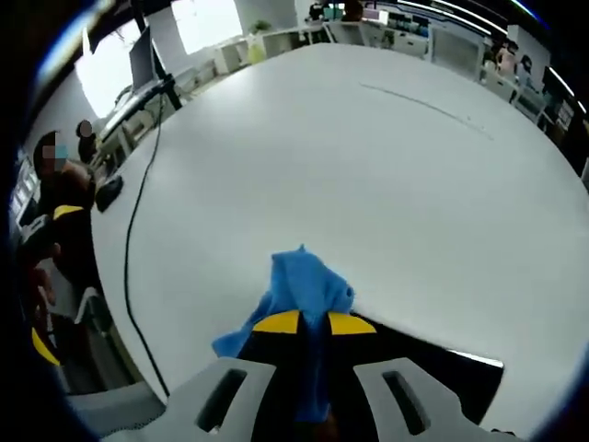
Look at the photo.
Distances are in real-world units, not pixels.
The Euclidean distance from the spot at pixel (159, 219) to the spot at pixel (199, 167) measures 3.6 inches.
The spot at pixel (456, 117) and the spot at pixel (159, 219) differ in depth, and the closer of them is the spot at pixel (159, 219).
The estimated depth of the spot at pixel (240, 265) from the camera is 6.2 inches.
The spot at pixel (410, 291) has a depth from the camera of 5.1 inches.
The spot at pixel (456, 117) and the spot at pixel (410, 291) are 13.8 inches apart.
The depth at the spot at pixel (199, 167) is 9.1 inches.
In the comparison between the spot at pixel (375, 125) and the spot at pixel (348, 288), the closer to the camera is the spot at pixel (348, 288).
